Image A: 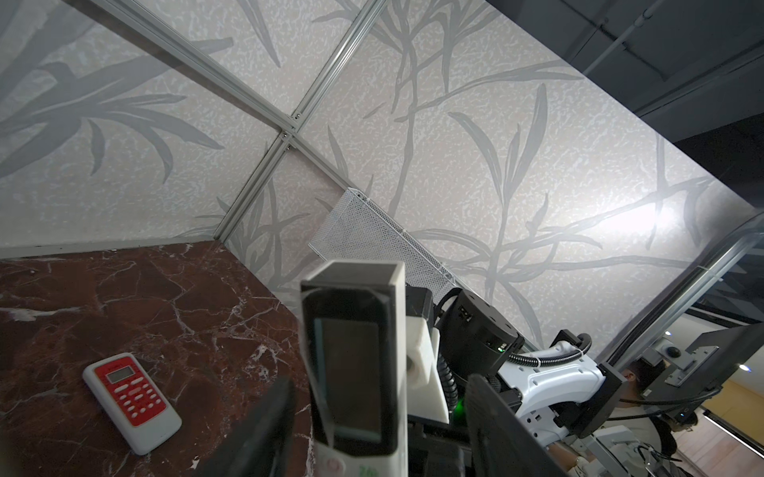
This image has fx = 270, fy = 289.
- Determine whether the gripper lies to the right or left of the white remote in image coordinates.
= right
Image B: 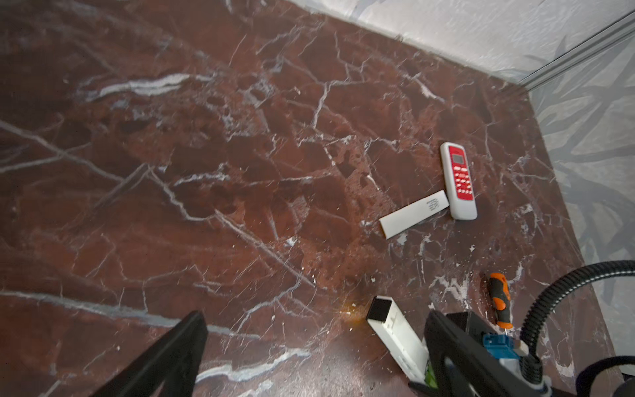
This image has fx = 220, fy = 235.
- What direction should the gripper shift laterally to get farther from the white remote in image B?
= left
